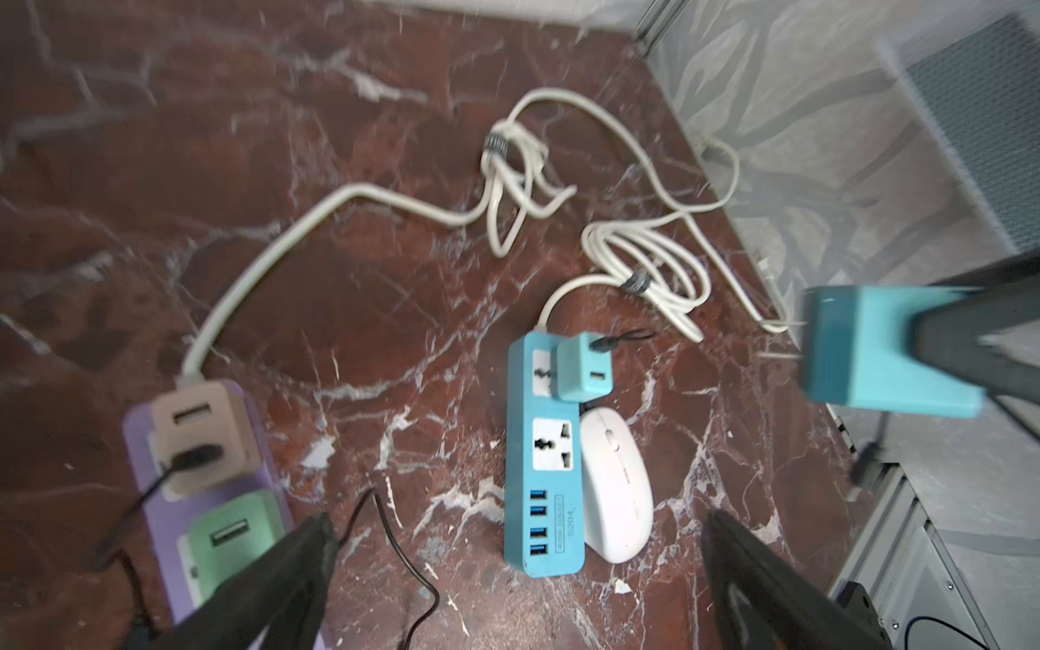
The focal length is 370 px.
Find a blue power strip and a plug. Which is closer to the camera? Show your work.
Blue power strip: pixel (543, 445), depth ≈ 27.3 cm
Plug: pixel (200, 416), depth ≈ 15.6 cm
Comparison: 15.6 < 27.3
Closer: plug
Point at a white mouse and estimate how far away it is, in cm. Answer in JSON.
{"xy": [619, 499], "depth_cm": 27.6}
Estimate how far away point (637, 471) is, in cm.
29.2
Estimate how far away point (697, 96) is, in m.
0.598
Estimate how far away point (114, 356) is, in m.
0.206
